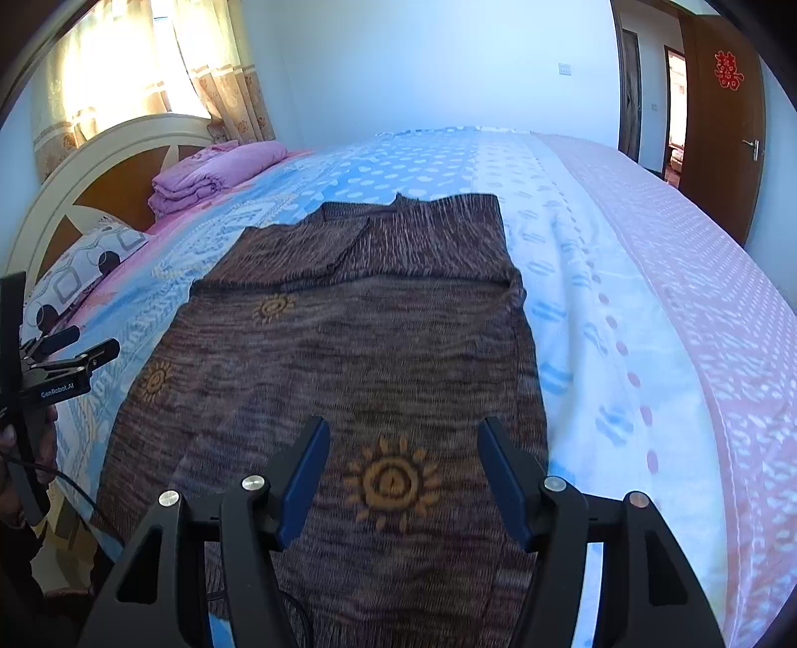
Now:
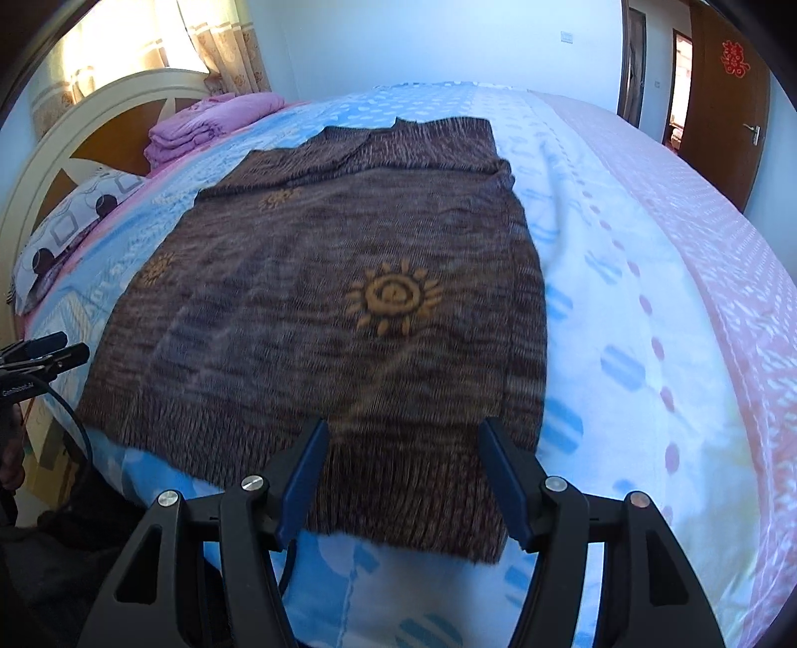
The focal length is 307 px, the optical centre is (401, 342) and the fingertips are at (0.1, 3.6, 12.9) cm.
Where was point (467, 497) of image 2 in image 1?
out of view
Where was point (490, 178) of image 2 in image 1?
[499, 297]
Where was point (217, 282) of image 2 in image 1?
[214, 436]
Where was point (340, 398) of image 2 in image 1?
[344, 582]
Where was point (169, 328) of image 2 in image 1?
[173, 475]
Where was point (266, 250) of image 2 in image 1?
[260, 402]
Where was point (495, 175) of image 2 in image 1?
[505, 293]
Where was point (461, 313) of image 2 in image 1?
[458, 514]
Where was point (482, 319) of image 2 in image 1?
[479, 514]
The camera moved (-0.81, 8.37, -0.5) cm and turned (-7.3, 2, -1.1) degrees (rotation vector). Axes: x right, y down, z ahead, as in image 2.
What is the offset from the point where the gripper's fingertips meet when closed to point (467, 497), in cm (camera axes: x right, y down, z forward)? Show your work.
In image 1: out of view, so can't triangulate
Estimated depth: about 10.7 cm
Right of the camera: about 2.6 cm
Down from the camera: about 6.0 cm
From the fingertips = (right, down, depth) - fingertips = (2.6, 6.0, 10.7) - (0.1, 3.6, 12.9) = (2.5, 2.4, -2.2) cm
Between the fingers? maybe
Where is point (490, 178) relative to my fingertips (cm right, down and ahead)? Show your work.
In image 1: (499, 297)
Lens distortion: too large to triangulate
Estimated depth: about 23.7 cm
Right of the camera: about 7.9 cm
Down from the camera: about -14.7 cm
From the fingertips = (right, down, depth) - fingertips = (7.9, -14.7, 23.7) - (0.1, 3.6, 12.9) = (7.8, -18.3, 10.8) cm
Between the fingers? no
